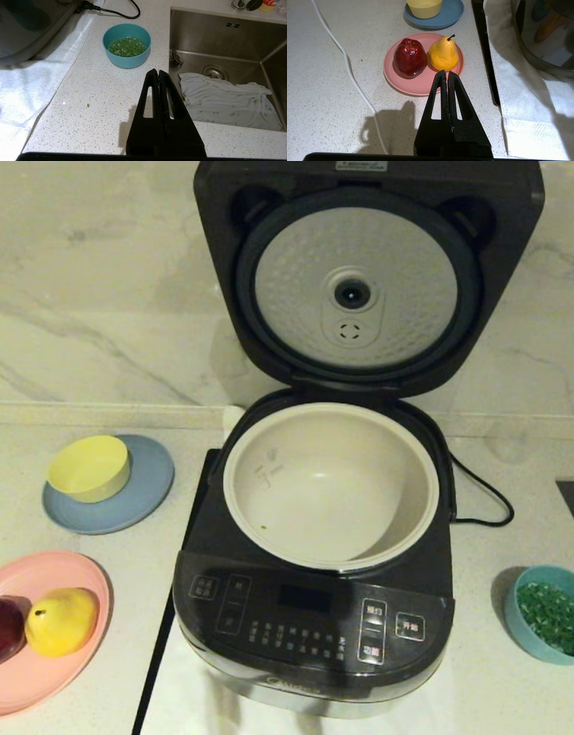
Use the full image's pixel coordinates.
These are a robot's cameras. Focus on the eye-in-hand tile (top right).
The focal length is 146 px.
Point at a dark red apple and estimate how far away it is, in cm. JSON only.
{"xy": [410, 57], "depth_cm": 28.2}
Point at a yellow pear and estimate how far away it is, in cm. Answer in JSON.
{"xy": [443, 54], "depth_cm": 30.2}
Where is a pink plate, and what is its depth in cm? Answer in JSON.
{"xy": [412, 86], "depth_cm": 32.4}
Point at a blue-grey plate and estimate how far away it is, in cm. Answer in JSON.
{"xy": [452, 13], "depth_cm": 47.6}
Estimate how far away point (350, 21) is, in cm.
46.4
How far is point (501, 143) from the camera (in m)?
0.27
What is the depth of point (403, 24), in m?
0.46
